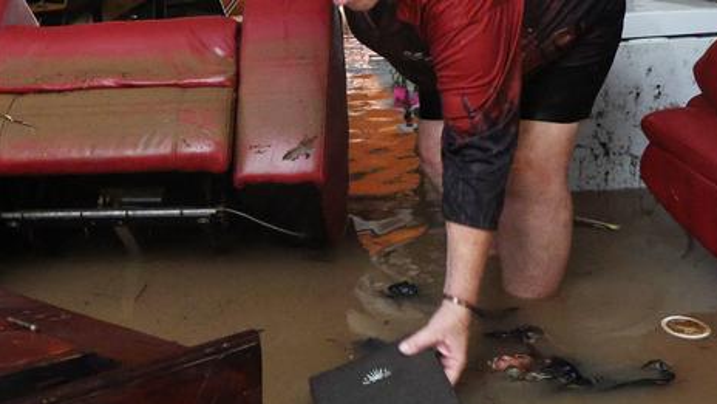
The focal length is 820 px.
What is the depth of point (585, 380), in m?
1.561
